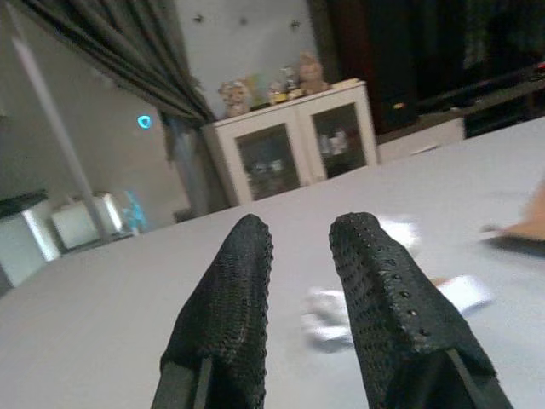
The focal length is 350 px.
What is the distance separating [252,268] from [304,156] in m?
1.289

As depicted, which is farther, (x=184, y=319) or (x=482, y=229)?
(x=482, y=229)

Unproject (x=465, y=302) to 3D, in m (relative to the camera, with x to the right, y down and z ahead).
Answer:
(0.147, 0.078, 0.267)

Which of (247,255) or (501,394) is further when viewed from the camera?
(247,255)

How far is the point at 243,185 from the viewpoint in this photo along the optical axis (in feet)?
4.172

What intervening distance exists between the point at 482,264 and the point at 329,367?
0.176 m

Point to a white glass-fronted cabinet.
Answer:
(294, 141)

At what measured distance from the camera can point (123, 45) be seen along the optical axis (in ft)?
4.060

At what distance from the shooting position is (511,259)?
12.14 inches

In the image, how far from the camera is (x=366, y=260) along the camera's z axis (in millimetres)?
74

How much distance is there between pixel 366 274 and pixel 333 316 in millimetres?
232

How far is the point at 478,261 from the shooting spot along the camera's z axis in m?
0.321

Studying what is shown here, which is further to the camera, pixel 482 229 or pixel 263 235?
pixel 482 229

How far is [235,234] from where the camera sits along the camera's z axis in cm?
8.8

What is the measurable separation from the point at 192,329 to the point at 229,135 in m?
1.198

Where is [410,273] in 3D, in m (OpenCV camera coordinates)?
(0.026, 0.014, 0.068)

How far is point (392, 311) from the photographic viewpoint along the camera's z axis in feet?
0.199

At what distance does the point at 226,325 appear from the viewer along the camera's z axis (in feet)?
0.197
